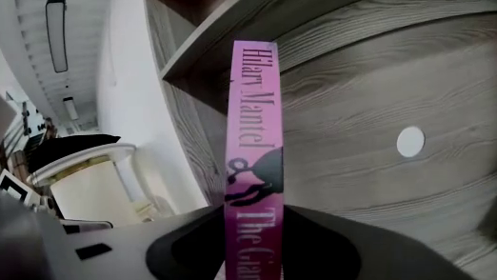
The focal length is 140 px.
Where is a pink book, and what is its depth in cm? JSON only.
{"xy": [252, 178], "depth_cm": 7.8}
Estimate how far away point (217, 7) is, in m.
0.250
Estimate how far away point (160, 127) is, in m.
0.523
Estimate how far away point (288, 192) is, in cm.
29.5
